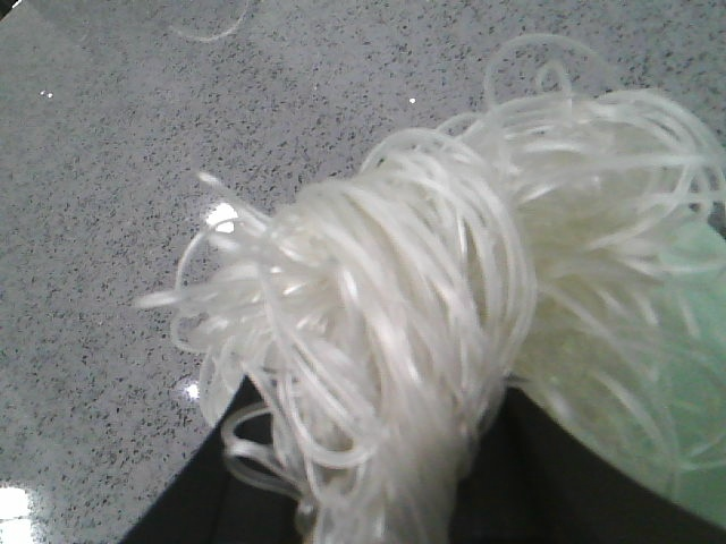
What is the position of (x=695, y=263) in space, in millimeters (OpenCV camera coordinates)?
(95, 1, 159)

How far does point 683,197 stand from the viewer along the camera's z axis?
0.120 meters

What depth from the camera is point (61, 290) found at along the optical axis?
0.377 meters

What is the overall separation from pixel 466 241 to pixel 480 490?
0.134 ft

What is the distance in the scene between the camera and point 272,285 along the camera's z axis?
0.105 meters

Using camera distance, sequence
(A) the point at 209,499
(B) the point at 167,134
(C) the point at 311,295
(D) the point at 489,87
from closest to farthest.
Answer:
(A) the point at 209,499 < (C) the point at 311,295 < (D) the point at 489,87 < (B) the point at 167,134

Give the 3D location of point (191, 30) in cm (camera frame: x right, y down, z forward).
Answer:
(-14.1, -19.2, 47.2)

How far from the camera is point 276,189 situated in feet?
1.056

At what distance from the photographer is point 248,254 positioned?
15.6cm

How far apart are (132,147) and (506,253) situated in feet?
1.278

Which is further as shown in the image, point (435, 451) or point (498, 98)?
point (498, 98)

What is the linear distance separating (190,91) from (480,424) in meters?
0.396

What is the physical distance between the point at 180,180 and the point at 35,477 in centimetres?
19.2

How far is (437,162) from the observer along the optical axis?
10.9cm

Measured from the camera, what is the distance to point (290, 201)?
1.019 ft

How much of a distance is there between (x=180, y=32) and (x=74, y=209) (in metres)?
0.177

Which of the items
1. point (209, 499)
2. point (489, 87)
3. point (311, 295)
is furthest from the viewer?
point (489, 87)

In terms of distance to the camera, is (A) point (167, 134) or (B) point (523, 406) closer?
(B) point (523, 406)

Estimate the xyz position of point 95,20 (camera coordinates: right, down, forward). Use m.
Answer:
(-0.276, -0.249, 0.590)

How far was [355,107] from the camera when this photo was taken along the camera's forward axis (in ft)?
1.061

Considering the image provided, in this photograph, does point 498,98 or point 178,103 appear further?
point 178,103

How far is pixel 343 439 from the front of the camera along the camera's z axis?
0.088 meters

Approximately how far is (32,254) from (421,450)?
42.2cm
